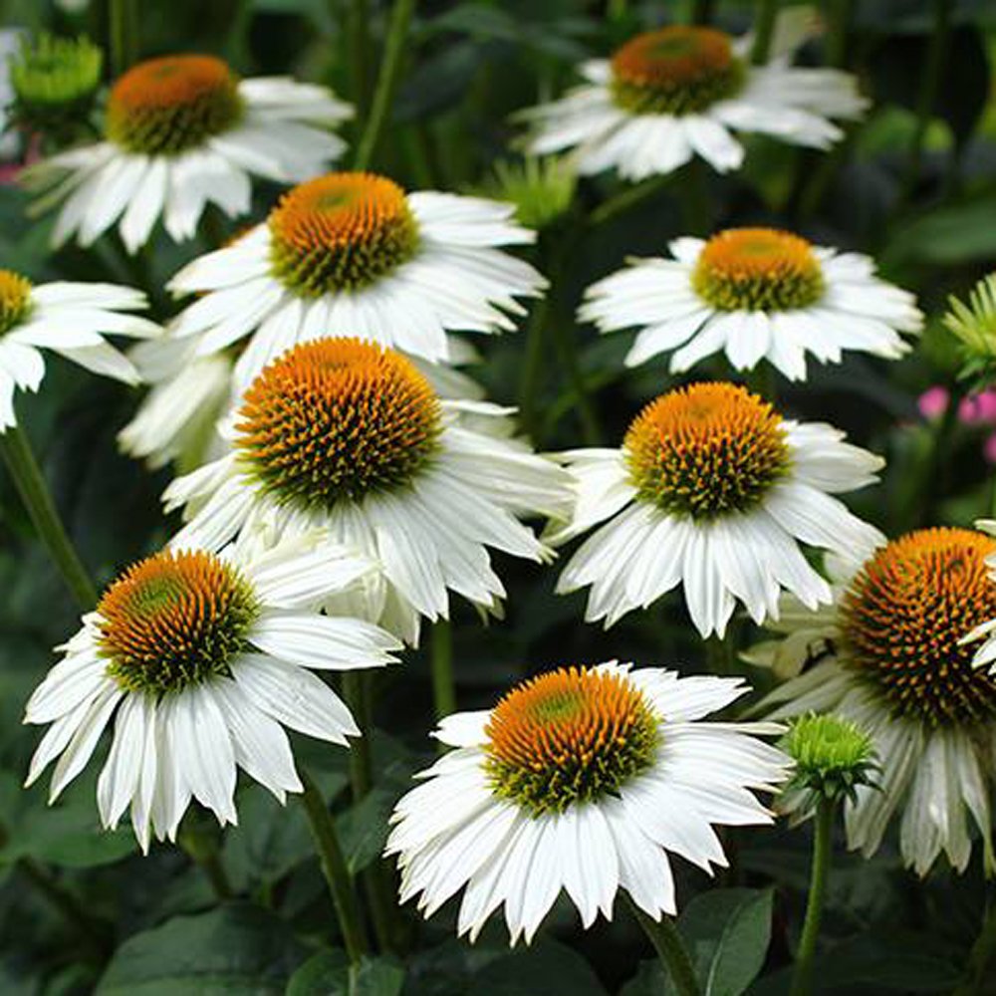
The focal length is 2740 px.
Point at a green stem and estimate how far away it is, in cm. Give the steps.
Location: (359, 791)
Edges: (353, 671), (384, 950)
Apparent span = √((384 − 353)² + (950 − 671)²) = 281 px
Physical span ≈ 6.0 cm
Distance from the camera = focal length × physical span ÷ apparent span = 2740 × 6.0 ÷ 281 = 58.5 cm
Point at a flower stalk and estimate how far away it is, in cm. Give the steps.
Location: (335, 870)
Edges: (305, 772), (359, 963)
Apparent span = √((359 − 305)² + (963 − 772)²) = 198 px
Physical span ≈ 4.1 cm
Distance from the camera = focal length × physical span ÷ apparent span = 2740 × 4.1 ÷ 198 = 56.7 cm
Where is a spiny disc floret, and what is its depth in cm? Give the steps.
Location: (338, 422)
Edges: (236, 442), (437, 404)
Apparent span = √((437 − 236)² + (442 − 404)²) = 205 px
Physical span ≈ 4.2 cm
Distance from the camera = focal length × physical span ÷ apparent span = 2740 × 4.2 ÷ 205 = 56.1 cm
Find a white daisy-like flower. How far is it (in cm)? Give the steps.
Location: (375, 479)
Edges: (232, 434), (549, 551)
Apparent span = √((549 − 232)² + (551 − 434)²) = 338 px
Physical span ≈ 7.0 cm
Distance from the camera = focal length × physical span ÷ apparent span = 2740 × 7.0 ÷ 338 = 56.7 cm
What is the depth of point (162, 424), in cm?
65.6
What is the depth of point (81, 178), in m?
0.726
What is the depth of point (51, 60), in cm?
73.2
